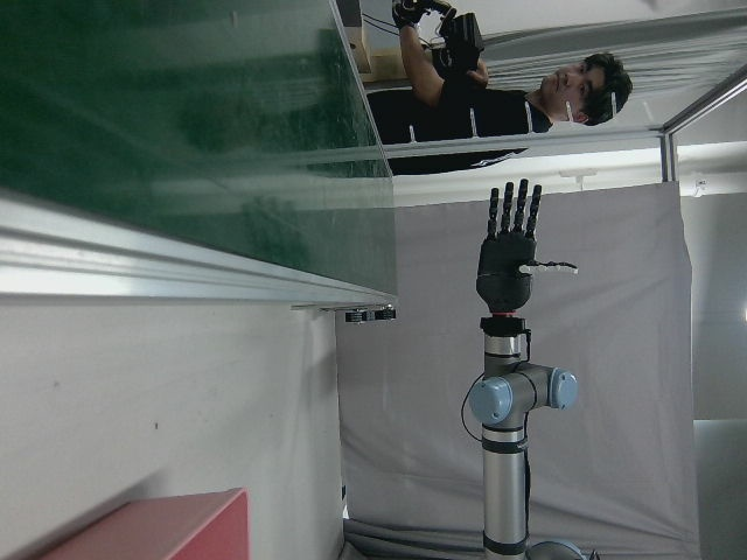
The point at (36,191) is 203mm above the work surface.
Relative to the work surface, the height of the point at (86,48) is 204mm.
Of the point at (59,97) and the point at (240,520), the point at (59,97) is higher.
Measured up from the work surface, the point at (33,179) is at 203mm.
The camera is 286mm above the work surface.
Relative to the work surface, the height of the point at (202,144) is 204mm.
